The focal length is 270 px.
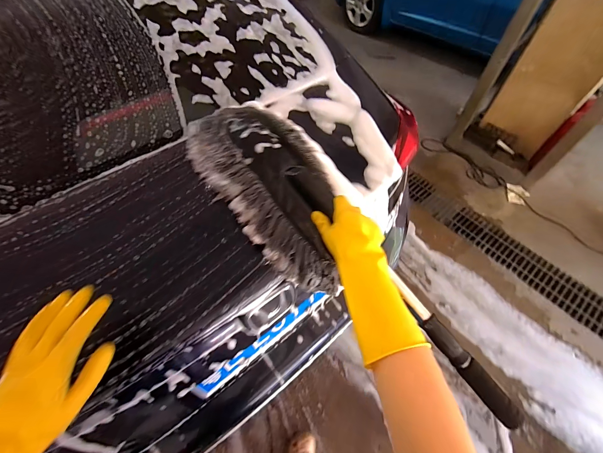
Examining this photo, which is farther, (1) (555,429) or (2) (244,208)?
(1) (555,429)

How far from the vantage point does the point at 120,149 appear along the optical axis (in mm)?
536

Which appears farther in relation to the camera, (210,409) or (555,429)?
(555,429)

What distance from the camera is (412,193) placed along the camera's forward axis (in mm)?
1902

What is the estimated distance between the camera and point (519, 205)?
1842mm

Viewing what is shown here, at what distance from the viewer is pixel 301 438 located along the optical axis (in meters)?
1.073

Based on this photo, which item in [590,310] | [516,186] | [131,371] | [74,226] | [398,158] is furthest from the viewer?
[516,186]

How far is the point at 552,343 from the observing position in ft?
4.345

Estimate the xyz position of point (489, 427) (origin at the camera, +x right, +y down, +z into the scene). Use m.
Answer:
(0.794, 0.849, 1.133)

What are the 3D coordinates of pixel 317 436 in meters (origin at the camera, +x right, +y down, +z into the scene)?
(0.068, 0.878, 1.125)

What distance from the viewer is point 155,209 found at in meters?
0.483

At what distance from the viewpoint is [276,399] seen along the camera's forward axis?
116.8cm

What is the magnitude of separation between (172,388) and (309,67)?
811 millimetres

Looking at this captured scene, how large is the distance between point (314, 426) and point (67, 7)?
1.566m

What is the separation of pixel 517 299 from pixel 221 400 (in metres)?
1.620

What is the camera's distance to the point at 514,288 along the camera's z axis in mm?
1488

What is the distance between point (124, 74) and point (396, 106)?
67.8 cm

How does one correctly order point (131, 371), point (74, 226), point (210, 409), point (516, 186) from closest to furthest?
point (131, 371) < point (74, 226) < point (210, 409) < point (516, 186)

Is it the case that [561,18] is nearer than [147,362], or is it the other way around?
[147,362]

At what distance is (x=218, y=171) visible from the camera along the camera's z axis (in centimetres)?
51.5

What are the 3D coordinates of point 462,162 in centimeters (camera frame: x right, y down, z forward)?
(120.3, -47.6, 200.9)

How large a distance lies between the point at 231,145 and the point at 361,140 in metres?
0.307

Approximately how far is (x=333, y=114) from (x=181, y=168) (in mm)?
378
